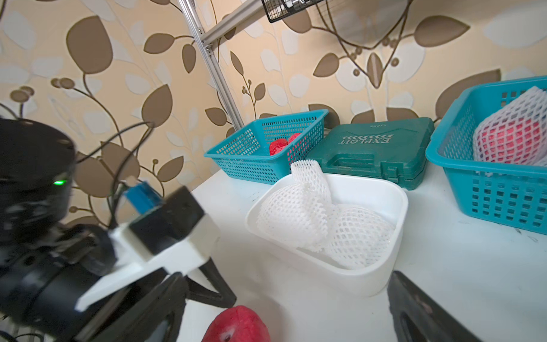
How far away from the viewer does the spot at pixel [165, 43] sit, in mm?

715 mm

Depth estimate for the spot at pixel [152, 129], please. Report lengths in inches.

28.0 in

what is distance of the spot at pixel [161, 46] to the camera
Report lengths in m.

0.709 m

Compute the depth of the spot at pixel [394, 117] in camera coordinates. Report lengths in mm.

497 mm

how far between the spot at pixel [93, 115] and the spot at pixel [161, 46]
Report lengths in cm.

30.0 cm

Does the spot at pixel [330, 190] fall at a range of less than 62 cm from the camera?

yes

